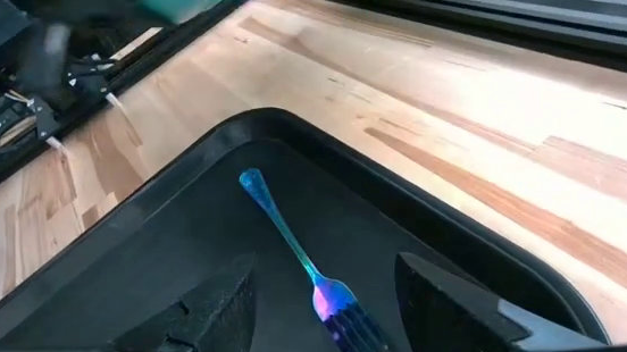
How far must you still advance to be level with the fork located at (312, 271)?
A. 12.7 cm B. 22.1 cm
A
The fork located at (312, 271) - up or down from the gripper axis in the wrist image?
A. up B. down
B
